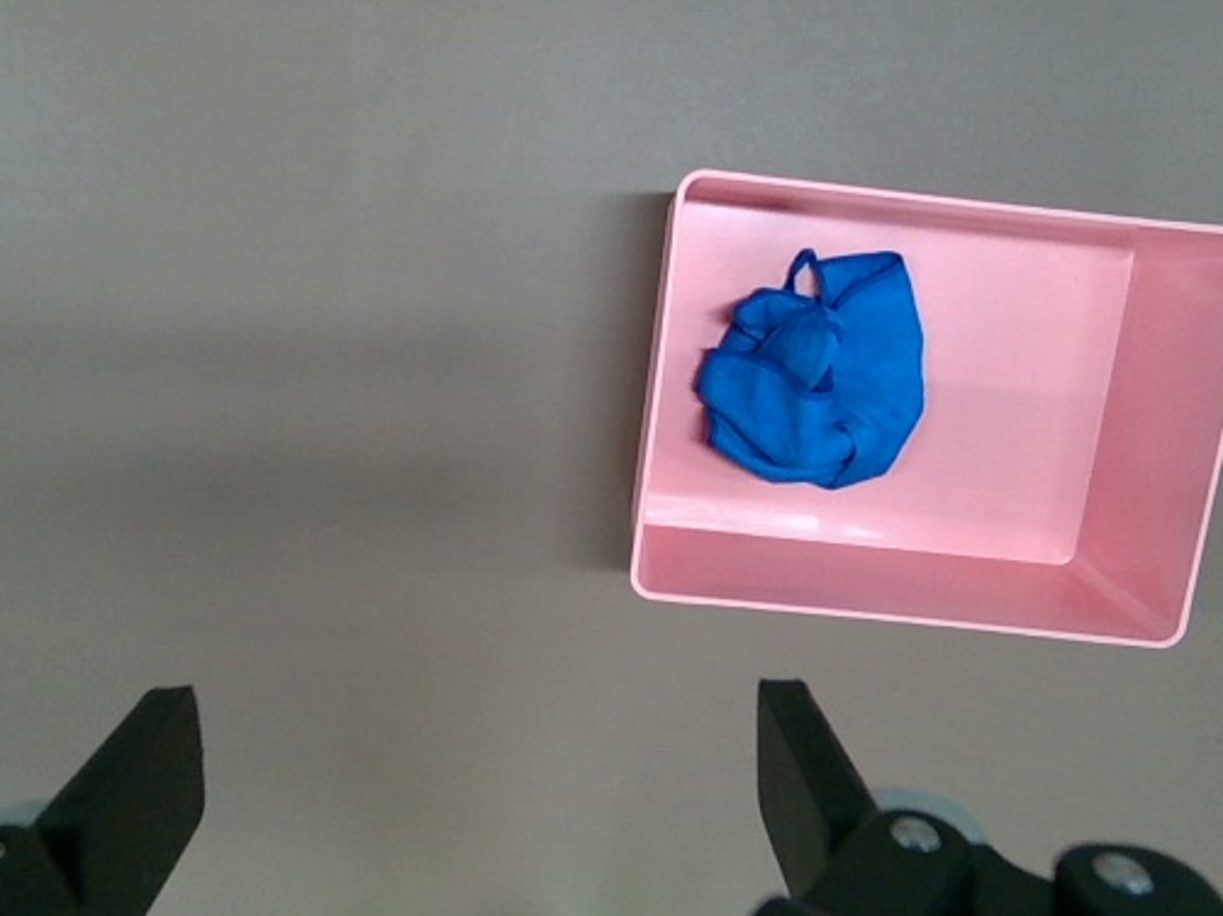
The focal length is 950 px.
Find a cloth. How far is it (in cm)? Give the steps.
Position in the image: (810, 388)
Opposite edges: (810, 249), (810, 481)
Size in the image = 481 - 249 = 232 px
Physical size ≈ 14.8 cm
Depth = focal length × physical size / size in the image = 950 × 14.8 / 232 = 60.6 cm
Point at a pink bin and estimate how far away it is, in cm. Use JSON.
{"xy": [1041, 505], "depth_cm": 63.2}
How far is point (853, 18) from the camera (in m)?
0.58
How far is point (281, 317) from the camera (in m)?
0.62
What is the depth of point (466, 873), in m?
0.69
